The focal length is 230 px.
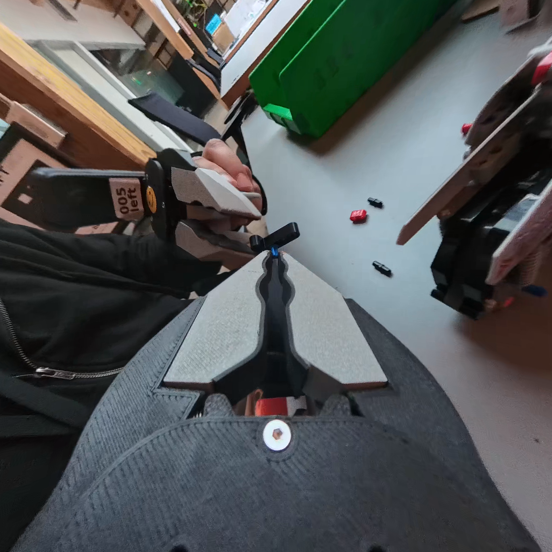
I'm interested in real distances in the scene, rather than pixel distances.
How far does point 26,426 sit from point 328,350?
0.270m

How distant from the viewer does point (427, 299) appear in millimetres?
157

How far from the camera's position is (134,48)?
497.4 centimetres

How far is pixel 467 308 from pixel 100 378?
1.045 ft

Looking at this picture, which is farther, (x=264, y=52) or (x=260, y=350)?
(x=264, y=52)

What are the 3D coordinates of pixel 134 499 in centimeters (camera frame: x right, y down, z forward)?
(-2.5, 4.0, 4.1)

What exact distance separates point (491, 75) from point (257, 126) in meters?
0.529

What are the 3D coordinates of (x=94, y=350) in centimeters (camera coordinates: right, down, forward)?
(-20.2, 8.3, 25.8)

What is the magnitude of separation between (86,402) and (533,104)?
0.367 m

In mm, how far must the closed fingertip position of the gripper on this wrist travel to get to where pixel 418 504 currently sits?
127

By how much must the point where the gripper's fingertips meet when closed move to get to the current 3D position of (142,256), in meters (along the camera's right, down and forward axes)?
(-0.211, -0.017, 0.215)

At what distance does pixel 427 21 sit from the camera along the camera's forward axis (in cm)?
31.0

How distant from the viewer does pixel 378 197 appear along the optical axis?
0.230m

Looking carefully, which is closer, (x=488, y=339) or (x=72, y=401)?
(x=488, y=339)

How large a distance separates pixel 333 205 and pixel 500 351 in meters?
0.196

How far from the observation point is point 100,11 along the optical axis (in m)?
4.698

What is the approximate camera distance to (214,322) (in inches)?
3.30

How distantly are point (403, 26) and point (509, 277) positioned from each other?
1.283 feet

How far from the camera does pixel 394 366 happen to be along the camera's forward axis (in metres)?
0.069

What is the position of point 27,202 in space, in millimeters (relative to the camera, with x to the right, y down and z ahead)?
(-636, -187, 593)

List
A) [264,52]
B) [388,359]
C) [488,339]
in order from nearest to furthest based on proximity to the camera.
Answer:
1. [388,359]
2. [488,339]
3. [264,52]

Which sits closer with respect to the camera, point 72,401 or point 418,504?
point 418,504

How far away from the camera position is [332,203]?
27.0 cm

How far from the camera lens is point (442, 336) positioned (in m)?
0.141

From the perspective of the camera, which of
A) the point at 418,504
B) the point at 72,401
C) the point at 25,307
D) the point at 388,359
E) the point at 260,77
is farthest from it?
the point at 260,77

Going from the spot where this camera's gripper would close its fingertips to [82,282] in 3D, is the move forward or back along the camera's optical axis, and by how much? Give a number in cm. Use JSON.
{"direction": "forward", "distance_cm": 15.0}

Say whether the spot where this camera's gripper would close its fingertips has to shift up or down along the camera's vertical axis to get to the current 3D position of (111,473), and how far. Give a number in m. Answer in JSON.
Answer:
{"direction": "down", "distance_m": 0.052}
